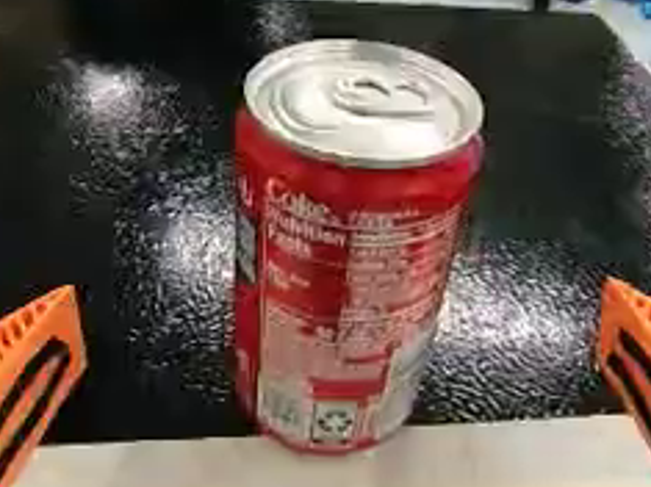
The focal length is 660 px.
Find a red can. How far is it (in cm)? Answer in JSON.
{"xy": [358, 131], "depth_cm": 14.4}
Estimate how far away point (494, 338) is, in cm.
23.4
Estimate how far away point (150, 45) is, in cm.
39.7
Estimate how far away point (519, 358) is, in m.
0.228
